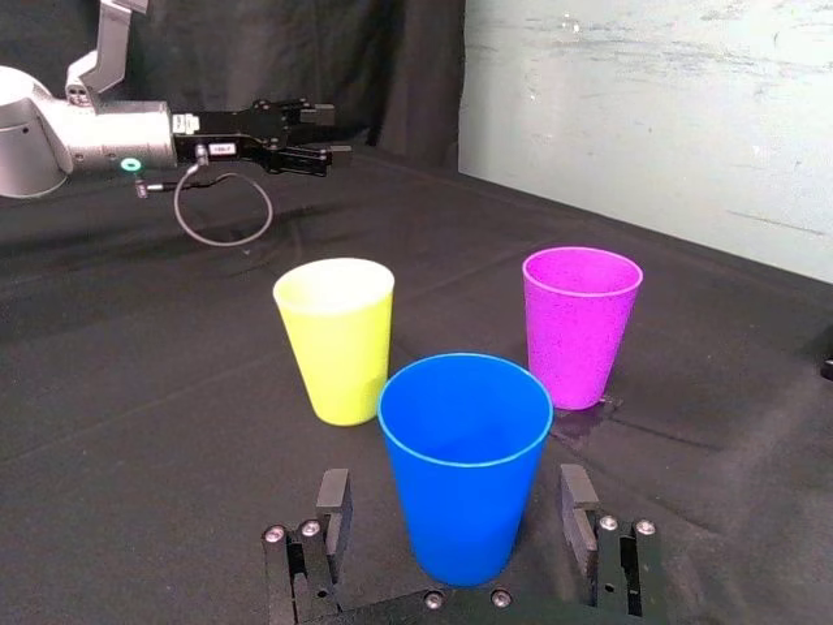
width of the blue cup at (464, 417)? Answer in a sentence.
I'd say 0.056 metres.
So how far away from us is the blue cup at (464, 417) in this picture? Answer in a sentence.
Its depth is about 0.234 metres.
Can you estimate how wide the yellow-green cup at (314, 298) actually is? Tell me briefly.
roughly 0.052 metres
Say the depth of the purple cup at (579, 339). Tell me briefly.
Roughly 0.268 metres.
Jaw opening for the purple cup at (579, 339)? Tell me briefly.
Somewhere near 0.052 metres.
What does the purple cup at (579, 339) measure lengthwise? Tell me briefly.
Somewhere around 0.095 metres.
